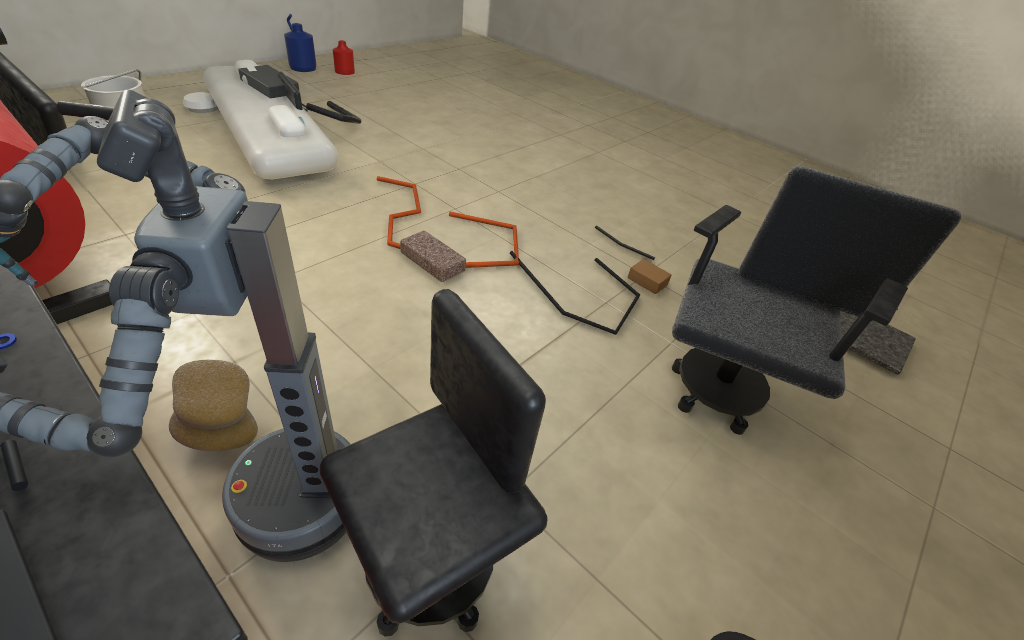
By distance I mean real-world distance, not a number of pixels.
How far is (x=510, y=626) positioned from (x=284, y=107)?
3.715m

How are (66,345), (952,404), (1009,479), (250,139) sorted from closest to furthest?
1. (66,345)
2. (1009,479)
3. (952,404)
4. (250,139)

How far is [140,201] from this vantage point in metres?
3.256

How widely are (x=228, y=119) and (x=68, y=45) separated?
6.089ft

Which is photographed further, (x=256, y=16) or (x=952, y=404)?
(x=256, y=16)

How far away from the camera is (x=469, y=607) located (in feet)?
5.295

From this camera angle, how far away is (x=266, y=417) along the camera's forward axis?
2.177 meters

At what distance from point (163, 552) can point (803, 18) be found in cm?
607.8

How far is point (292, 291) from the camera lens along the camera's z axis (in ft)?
4.038

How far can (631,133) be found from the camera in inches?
204.29

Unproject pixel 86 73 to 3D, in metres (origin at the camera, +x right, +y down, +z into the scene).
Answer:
(-3.755, -2.175, 4.458)

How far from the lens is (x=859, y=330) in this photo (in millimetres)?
1928

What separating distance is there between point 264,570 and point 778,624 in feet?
5.942

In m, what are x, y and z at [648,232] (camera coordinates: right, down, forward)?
(1.010, -0.647, 3.737)

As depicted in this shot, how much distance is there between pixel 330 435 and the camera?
1.645 metres

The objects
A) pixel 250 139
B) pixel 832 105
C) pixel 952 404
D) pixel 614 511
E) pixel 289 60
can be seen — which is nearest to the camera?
pixel 614 511

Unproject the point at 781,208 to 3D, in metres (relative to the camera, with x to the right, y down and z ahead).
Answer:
(1.139, -0.471, 2.134)

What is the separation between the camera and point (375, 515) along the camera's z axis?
4.414 ft

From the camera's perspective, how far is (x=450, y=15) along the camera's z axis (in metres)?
6.881

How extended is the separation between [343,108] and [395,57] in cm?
204.3

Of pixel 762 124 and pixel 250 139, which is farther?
pixel 762 124

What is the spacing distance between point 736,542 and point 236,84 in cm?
479.3

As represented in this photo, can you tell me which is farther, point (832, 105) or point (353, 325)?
point (832, 105)
